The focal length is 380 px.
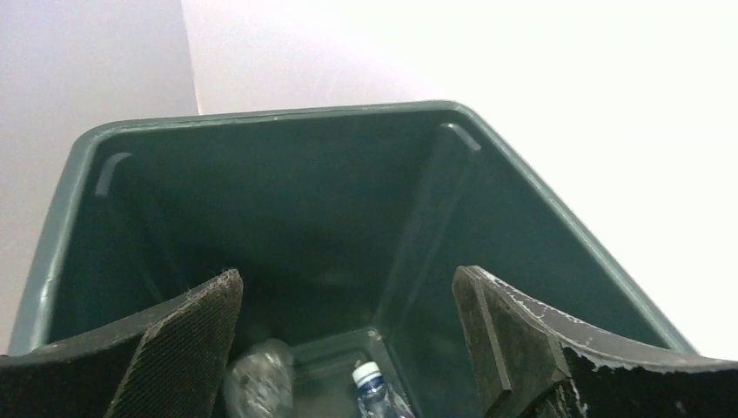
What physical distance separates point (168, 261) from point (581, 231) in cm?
28.9

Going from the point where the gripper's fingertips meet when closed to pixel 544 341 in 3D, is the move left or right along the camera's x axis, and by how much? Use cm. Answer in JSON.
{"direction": "right", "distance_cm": 4.5}

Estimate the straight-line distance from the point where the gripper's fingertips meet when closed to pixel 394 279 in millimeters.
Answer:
285

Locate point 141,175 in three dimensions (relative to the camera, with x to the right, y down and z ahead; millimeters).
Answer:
(-150, -23, 241)

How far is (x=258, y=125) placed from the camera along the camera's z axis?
252 mm

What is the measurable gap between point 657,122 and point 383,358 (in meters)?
0.37

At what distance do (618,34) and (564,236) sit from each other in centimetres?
15.7

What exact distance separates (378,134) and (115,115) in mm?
249

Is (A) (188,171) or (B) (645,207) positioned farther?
(B) (645,207)

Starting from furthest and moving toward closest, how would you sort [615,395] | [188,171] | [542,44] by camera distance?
[542,44] → [188,171] → [615,395]

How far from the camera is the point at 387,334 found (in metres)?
0.47

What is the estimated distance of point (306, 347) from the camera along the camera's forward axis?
1.510 feet

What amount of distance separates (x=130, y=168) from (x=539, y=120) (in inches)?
12.29

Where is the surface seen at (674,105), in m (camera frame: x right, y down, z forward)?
(0.227, -0.079, 0.281)

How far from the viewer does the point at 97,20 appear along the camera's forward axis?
0.30m

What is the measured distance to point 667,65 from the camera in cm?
26.7

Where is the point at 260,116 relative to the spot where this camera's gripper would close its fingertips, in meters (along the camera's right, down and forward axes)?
(-0.069, -0.088, 0.105)

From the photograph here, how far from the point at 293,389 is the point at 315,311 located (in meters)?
0.10

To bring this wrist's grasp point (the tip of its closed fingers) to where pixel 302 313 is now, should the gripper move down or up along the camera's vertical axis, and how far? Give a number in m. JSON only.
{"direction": "down", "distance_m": 0.091}

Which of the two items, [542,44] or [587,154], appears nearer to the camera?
[542,44]

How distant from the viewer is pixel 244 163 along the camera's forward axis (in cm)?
26.7

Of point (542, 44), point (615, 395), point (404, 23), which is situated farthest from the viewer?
point (404, 23)

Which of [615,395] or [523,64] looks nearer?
[615,395]

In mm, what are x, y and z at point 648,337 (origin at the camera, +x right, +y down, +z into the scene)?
(139, 64, 188)

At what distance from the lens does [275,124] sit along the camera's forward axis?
0.838ft

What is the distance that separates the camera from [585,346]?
7.4 centimetres

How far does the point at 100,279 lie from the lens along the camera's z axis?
19.2 cm
